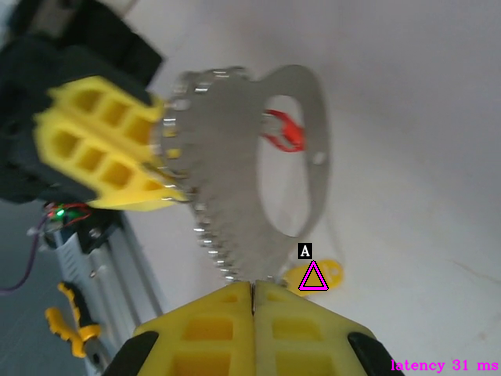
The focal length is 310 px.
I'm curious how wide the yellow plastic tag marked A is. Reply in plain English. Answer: To fit around the yellow plastic tag marked A, the fingers should spread 2.3 cm.
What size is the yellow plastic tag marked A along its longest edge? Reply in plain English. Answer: The longest side of the yellow plastic tag marked A is approximately 4.5 cm.
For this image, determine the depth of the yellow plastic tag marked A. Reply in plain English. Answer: The image puts the yellow plastic tag marked A at a depth of 24.3 cm.
